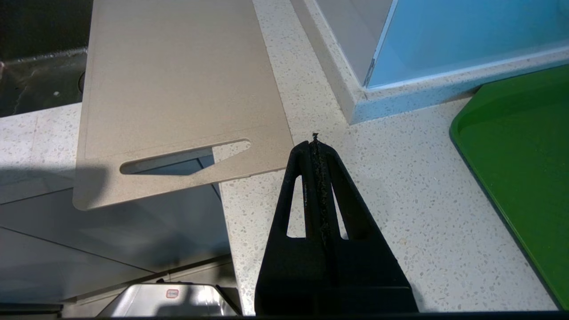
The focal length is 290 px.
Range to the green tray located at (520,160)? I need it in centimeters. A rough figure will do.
32 cm.
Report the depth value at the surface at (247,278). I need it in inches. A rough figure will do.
11 in.
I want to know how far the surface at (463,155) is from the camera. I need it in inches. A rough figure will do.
13 in.
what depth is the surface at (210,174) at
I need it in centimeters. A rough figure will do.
33 cm.
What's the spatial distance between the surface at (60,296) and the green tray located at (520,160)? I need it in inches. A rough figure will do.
48 in.
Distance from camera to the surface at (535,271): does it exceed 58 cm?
No.
